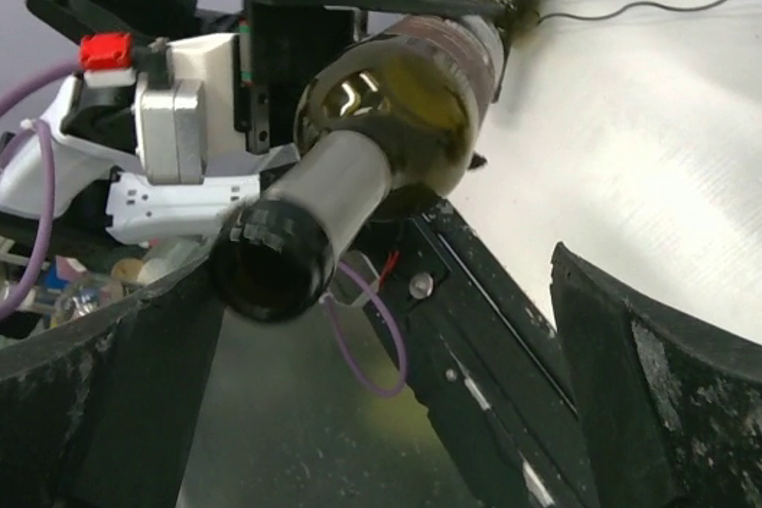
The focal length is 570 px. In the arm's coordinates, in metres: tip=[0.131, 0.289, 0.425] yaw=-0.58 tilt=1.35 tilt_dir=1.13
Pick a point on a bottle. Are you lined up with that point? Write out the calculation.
Bottle: at (388, 119)
Where the gripper would land, going straight down: (677, 389)
Error right in the image ≈ -0.011 m
Error up in the image ≈ 0.056 m
Image right, in the arm's axes = (cos(yaw), sin(yaw)) = (cos(-0.58), sin(-0.58)) = (0.836, -0.548)
Image up, in the arm's axes = (-sin(yaw), cos(yaw)) = (0.548, 0.836)
Move = error right × image right + error up × image up = -0.011 × (0.836, -0.548) + 0.056 × (0.548, 0.836) = (0.021, 0.053) m
Target = tip + move = (0.131, 0.289) + (0.021, 0.053) = (0.152, 0.342) m
Distance to move = √(0.021² + 0.053²) = 0.057 m
Lined up (within 0.02 m)? 0.057 ≥ 0.02, so no
